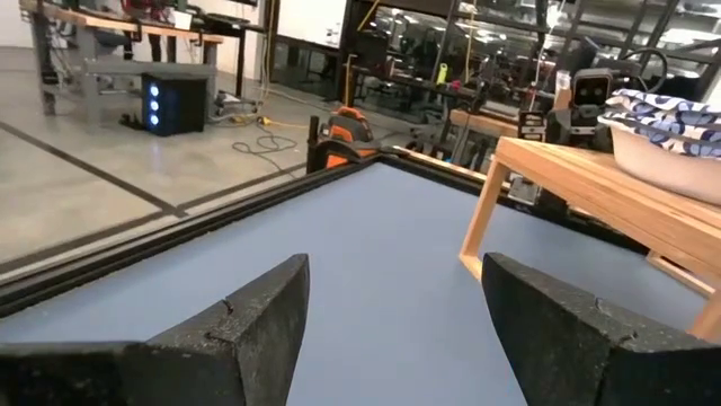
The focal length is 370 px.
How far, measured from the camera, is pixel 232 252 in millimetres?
403

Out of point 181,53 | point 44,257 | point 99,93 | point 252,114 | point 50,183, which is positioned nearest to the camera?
point 44,257

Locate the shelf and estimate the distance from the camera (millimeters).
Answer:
(586, 193), 313 millimeters

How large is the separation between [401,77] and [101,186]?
3458 millimetres

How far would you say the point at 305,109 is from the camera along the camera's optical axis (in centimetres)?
539.5

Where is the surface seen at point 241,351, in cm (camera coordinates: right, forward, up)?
(-2.0, 6.1, -2.4)

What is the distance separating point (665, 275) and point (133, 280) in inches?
29.26

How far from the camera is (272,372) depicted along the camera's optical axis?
0.247 ft

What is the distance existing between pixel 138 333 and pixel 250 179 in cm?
269.4

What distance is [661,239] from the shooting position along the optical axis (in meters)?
0.255

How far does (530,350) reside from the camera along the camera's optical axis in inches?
3.25

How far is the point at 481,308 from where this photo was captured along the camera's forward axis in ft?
1.308

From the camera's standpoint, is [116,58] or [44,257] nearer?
[44,257]

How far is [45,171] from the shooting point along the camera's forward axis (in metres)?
2.320

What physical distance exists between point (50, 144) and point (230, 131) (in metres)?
1.551

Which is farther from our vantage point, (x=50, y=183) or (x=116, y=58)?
(x=116, y=58)

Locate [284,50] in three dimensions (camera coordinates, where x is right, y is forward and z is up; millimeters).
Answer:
(-1189, 5446, 2350)

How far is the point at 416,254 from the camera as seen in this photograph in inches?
18.94
